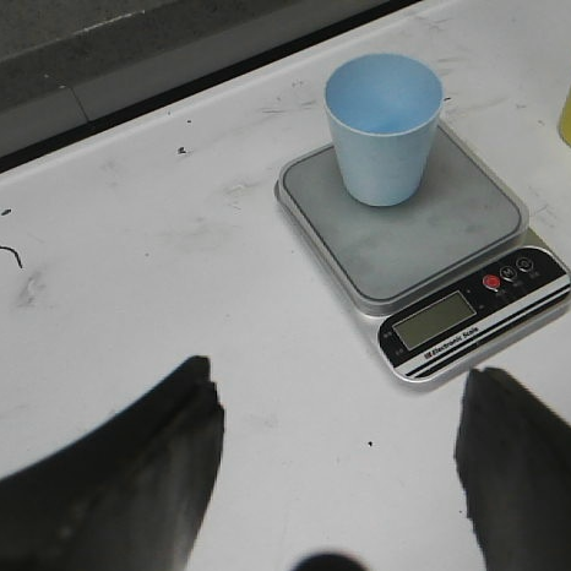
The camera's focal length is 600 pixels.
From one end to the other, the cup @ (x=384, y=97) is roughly 9.9 centimeters.
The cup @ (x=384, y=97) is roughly 6.4 centimeters across.
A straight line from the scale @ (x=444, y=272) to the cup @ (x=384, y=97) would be 12.6 centimeters long.
